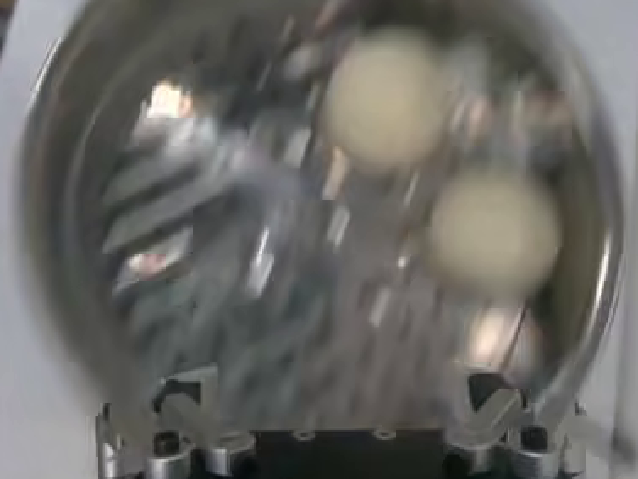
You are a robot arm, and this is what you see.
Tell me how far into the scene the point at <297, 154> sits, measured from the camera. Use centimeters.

33.2 centimeters

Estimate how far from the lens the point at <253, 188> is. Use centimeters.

32.3 centimeters

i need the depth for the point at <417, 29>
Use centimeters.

34.1 centimeters

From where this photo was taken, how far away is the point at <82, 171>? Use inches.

12.0 inches

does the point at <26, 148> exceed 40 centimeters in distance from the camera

No

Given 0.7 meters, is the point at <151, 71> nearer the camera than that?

Yes

